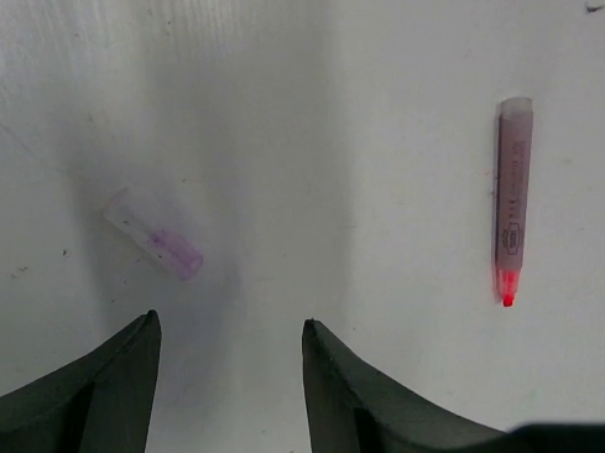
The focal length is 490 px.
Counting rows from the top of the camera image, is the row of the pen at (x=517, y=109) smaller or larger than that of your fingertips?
smaller
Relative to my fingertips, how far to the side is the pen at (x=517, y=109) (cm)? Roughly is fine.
right 11 centimeters
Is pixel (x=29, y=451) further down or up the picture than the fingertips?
down
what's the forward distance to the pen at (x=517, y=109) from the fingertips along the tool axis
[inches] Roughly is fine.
around 4 inches
